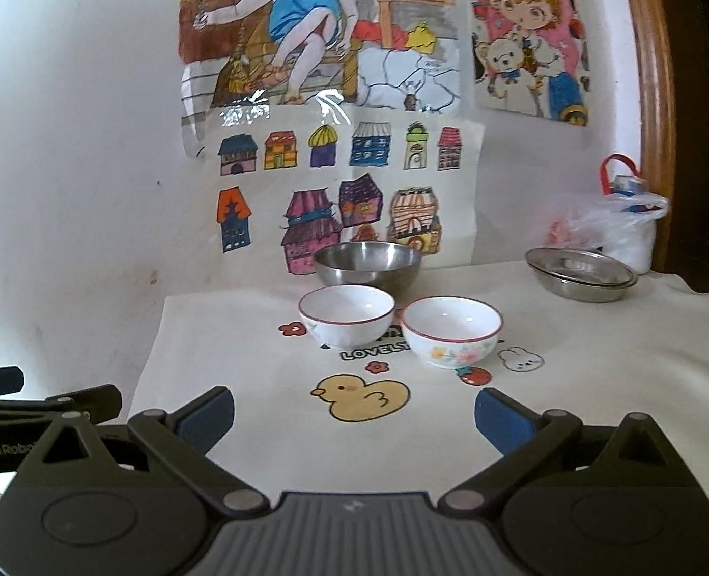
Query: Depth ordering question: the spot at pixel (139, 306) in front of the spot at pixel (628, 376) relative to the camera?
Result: No.
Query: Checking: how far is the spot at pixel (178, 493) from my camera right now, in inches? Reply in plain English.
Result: As far as I can tell, the spot at pixel (178, 493) is 2.0 inches from the camera.
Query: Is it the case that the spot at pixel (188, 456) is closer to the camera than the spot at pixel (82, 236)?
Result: Yes.
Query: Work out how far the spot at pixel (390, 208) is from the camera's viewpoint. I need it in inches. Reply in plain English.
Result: From where the picture was taken, the spot at pixel (390, 208) is about 19.8 inches away.
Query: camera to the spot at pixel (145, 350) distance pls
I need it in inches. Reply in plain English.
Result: Relative to the camera, the spot at pixel (145, 350) sits at a depth of 18.8 inches.
